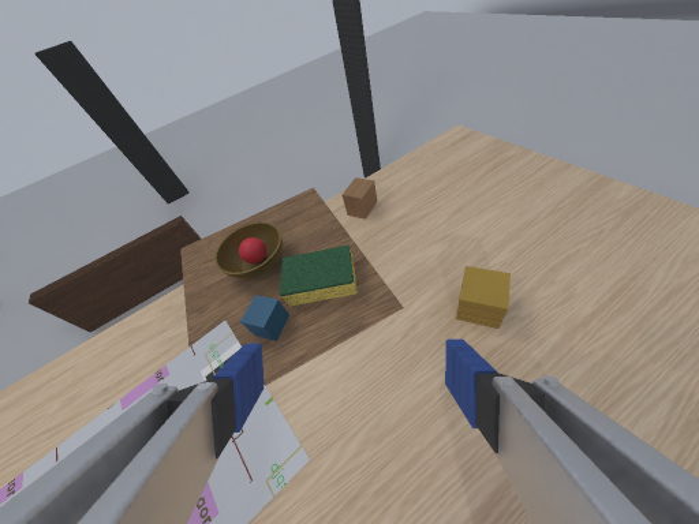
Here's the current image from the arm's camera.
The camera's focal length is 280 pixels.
What's the 3D distance the ball seen at column 253, row 250 to the bowl seen at column 232, row 258?
Answer:
5.5 centimetres.
For this image, determine the depth of the bowl seen at column 232, row 258.
Answer:
43.9 centimetres.
Report the depth value at the sponge seen at column 318, row 276.
Answer:
35.8 centimetres.
Q: distance between the block seen at column 483, row 296 and point column 572, row 138?
Answer:
234.3 centimetres.
